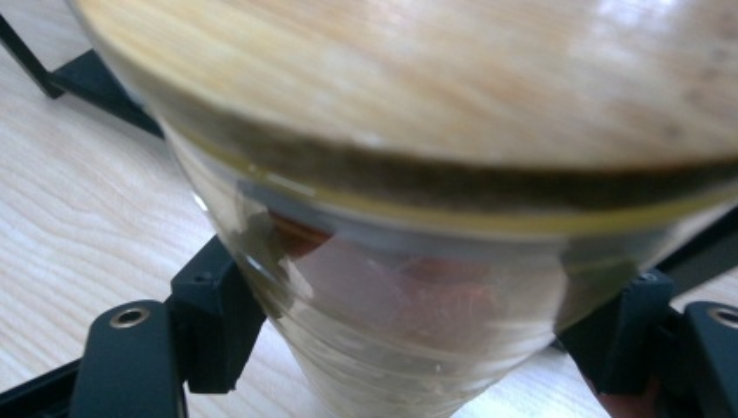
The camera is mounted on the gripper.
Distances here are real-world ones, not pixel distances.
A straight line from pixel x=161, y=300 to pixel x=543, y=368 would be 19.9 centimeters long.
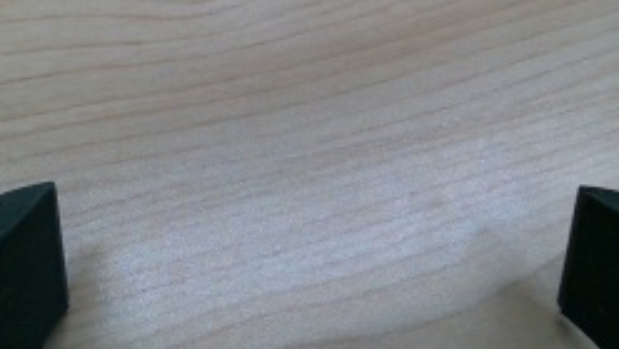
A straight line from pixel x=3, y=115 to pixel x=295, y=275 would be 7.1 centimeters long.
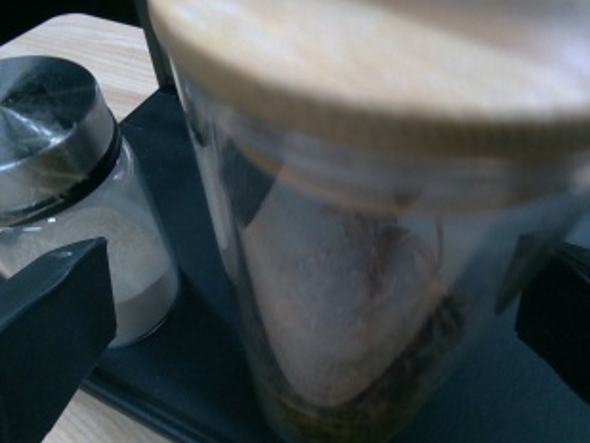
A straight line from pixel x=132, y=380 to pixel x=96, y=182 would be 9.1 centimeters long.
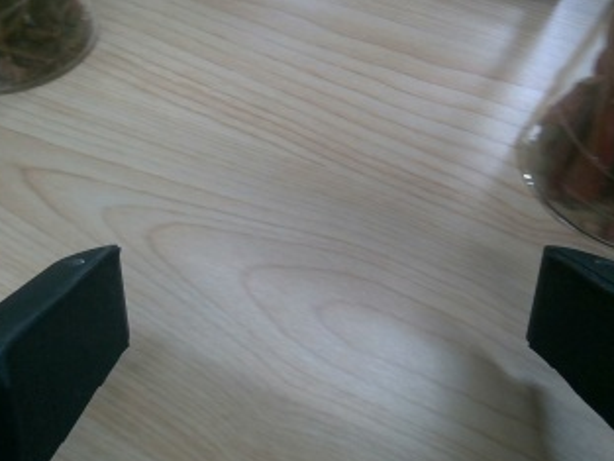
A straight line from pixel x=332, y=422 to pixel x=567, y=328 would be 5.2 centimeters long.
